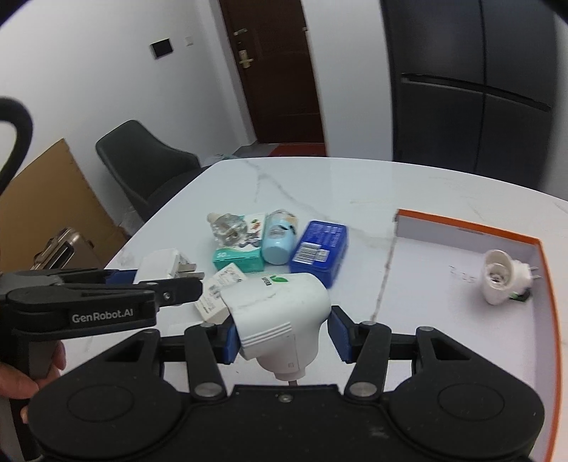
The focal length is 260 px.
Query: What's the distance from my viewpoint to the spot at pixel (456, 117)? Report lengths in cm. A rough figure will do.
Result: Roughly 92 cm from the viewpoint.
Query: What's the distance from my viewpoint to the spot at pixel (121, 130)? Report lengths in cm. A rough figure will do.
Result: Roughly 112 cm from the viewpoint.
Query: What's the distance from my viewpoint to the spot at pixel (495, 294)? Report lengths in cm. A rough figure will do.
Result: Roughly 23 cm from the viewpoint.
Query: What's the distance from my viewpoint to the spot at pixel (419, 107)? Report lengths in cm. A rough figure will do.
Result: Roughly 98 cm from the viewpoint.
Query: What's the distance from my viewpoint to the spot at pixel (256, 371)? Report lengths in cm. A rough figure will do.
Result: Roughly 27 cm from the viewpoint.
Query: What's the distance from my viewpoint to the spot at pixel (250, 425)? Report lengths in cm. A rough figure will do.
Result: Roughly 5 cm from the viewpoint.
